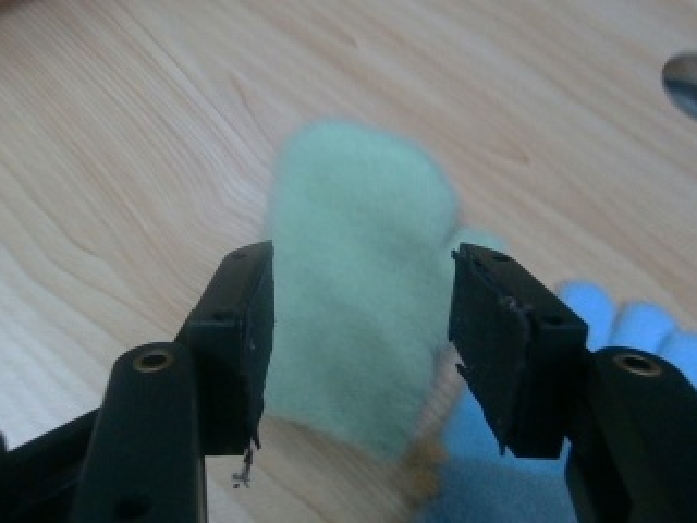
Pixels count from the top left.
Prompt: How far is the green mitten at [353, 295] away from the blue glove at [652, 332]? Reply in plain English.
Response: About 107 mm.

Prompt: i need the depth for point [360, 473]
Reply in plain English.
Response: The camera is 151 mm from point [360, 473].

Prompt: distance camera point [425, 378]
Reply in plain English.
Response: Estimated at 160 mm.

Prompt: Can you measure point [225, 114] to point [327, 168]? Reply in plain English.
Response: It's about 60 mm.

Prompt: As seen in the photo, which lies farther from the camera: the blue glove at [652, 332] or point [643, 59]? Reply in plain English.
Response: I think point [643, 59].

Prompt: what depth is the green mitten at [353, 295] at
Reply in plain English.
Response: The green mitten at [353, 295] sits about 163 mm away.

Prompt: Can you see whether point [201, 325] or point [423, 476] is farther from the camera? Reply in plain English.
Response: Point [423, 476] is further.

